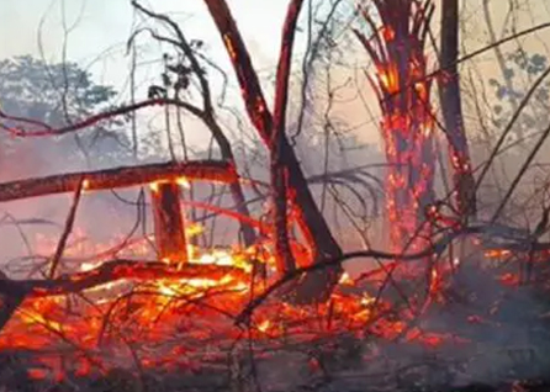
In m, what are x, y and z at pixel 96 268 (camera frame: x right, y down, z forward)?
(-1.50, 0.61, 7.39)

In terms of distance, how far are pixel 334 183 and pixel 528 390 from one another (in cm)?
350

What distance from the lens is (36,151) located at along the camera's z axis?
20.2 meters

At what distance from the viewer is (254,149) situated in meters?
11.4

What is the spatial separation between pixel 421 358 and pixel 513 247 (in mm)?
2080

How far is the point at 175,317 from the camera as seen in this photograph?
835cm

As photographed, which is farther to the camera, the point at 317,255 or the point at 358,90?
the point at 358,90

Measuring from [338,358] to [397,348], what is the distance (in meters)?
0.55

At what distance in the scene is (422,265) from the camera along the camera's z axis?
9.37 metres

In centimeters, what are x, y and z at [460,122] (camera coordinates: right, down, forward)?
(255, -101, 1178)

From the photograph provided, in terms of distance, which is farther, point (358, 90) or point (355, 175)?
point (358, 90)

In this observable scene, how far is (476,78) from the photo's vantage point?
592 inches

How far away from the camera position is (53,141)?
22.1m

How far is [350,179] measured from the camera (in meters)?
9.10

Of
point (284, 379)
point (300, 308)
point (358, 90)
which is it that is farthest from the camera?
point (358, 90)

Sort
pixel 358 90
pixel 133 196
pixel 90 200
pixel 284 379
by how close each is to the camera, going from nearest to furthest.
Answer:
pixel 284 379 < pixel 358 90 < pixel 90 200 < pixel 133 196

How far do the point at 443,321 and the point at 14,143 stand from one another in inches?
538

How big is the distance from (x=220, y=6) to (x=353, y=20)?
308 centimetres

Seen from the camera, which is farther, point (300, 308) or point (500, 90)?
point (500, 90)

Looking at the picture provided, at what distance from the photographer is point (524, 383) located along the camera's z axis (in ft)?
20.3

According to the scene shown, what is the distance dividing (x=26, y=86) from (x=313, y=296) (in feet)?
52.6

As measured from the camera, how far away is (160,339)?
7492 millimetres

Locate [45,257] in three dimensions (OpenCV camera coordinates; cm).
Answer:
(-231, 61, 888)
